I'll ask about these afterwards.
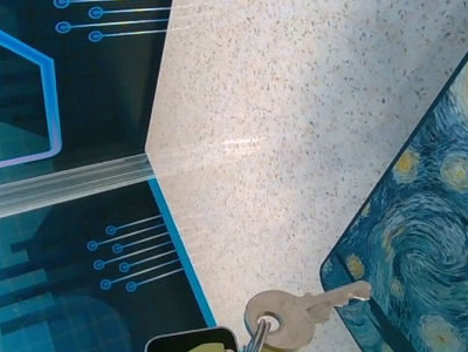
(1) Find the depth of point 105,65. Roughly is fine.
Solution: Roughly 0.64 m from the viewpoint.
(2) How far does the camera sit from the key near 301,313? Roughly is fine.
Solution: 0.09 m, roughly.
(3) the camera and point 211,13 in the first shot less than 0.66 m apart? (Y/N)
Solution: Y.
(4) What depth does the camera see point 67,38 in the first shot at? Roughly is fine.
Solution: The depth is 0.57 m.
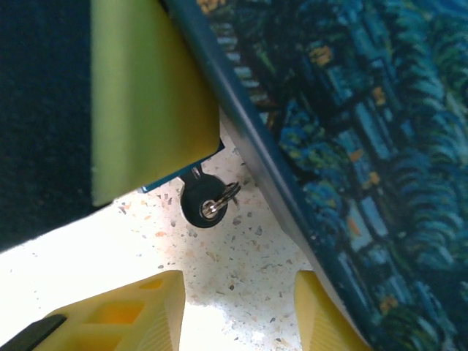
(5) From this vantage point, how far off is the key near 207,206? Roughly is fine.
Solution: 0.11 m.
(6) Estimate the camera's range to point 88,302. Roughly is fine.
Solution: About 0.07 m from the camera.
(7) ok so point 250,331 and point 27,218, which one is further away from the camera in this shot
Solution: My answer is point 250,331.
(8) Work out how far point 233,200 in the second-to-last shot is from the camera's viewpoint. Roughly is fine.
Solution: Depth: 0.53 m.
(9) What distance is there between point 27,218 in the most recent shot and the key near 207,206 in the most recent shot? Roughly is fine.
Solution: Approximately 0.08 m.
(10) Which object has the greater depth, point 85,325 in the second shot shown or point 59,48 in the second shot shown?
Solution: It would be point 85,325 in the second shot shown.
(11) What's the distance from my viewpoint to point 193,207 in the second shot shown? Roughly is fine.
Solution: Somewhere near 0.11 m.
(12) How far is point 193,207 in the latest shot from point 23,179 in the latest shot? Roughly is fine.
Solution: That's roughly 0.08 m.
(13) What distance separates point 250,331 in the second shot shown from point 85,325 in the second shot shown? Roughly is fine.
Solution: It's about 0.08 m.
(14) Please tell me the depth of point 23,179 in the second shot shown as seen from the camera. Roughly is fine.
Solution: Maybe 0.03 m.
